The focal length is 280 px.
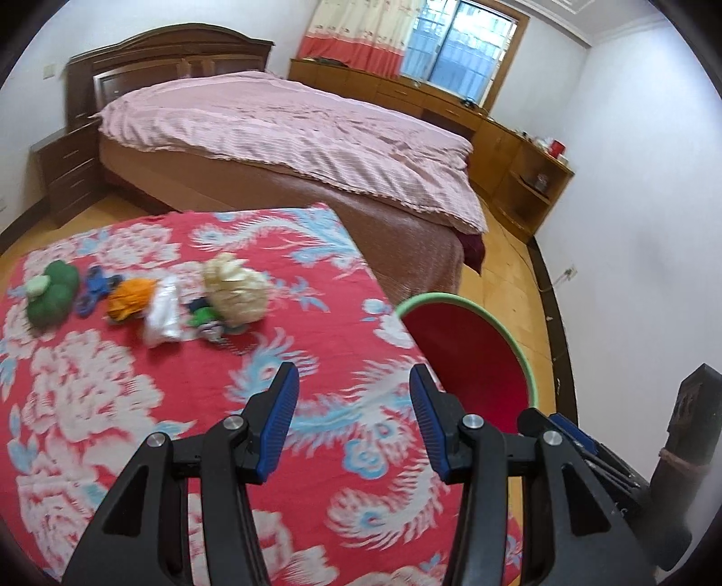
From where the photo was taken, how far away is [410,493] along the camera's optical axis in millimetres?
182

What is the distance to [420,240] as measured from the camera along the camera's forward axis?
0.72 meters

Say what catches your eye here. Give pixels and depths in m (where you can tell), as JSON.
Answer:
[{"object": "orange wad", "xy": [128, 299], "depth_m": 0.196}, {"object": "blue scrap", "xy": [97, 283]}, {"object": "clear plastic wrapper", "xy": [163, 310]}, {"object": "cream crumpled paper ball", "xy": [235, 288], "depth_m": 0.216}]

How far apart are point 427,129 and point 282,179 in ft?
4.44

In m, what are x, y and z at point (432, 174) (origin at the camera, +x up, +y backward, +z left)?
(0.367, -0.741, -0.219)

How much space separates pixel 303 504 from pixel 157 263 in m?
0.30

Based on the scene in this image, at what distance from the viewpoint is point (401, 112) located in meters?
2.42

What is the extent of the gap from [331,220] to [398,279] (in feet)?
1.34

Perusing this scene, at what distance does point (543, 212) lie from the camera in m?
1.90

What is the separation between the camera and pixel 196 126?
0.78m

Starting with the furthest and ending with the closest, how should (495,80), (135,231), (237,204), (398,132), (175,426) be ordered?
(495,80) → (398,132) → (237,204) → (135,231) → (175,426)

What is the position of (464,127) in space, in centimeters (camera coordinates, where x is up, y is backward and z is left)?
(176.2, -231.6, -110.2)

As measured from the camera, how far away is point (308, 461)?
185 mm

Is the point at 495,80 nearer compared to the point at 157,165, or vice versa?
the point at 157,165

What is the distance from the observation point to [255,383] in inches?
8.51

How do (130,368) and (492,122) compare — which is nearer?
(130,368)

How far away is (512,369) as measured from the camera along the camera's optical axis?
37.1 centimetres

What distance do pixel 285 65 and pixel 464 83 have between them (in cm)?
212.2
